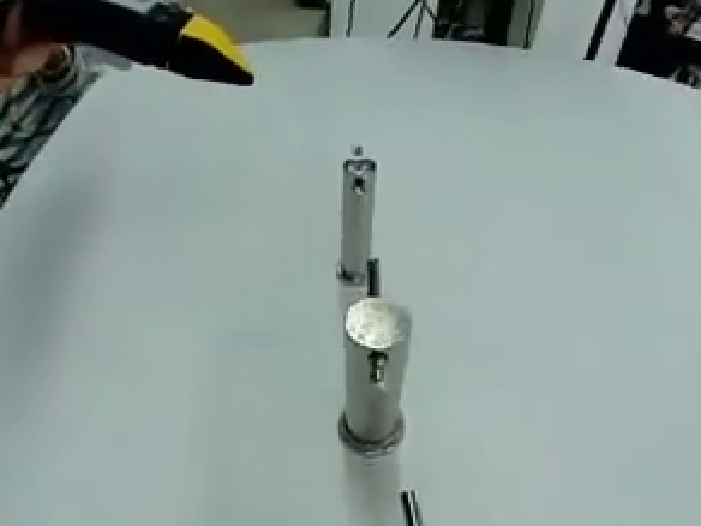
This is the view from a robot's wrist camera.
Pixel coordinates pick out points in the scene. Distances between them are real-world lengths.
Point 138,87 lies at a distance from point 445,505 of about 18.3 inches.
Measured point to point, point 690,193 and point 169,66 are 14.7 inches apart.
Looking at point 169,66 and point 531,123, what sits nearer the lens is point 169,66.
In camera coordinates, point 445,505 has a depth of 6.7 inches.
